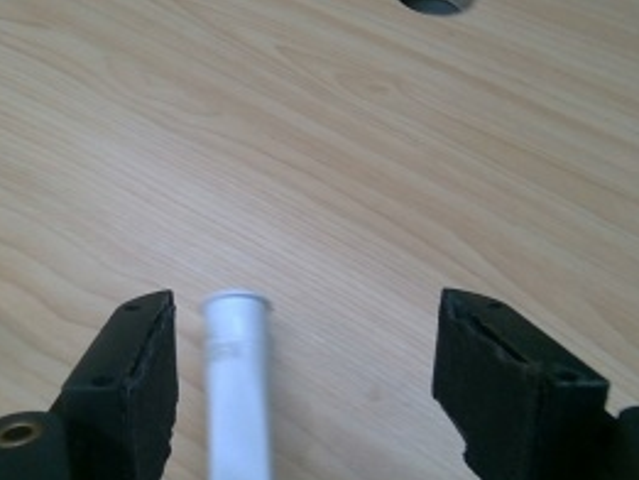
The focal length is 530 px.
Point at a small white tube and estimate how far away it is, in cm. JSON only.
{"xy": [238, 427], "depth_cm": 16.9}
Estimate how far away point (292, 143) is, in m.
0.258
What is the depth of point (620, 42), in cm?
30.0
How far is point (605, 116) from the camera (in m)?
0.271
